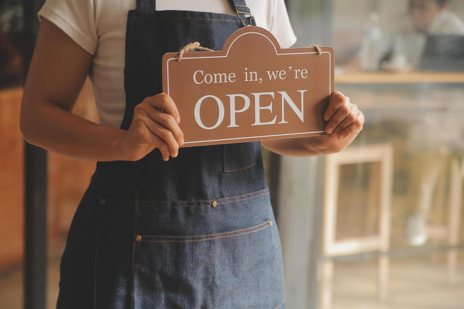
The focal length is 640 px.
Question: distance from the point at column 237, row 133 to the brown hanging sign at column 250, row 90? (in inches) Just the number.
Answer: 2.9

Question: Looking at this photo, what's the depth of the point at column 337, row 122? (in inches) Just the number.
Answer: 43.0

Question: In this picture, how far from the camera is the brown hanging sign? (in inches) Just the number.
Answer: 41.9

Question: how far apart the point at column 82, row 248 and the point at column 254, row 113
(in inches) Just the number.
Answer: 15.8

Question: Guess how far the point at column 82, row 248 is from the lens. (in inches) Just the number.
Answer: 45.6

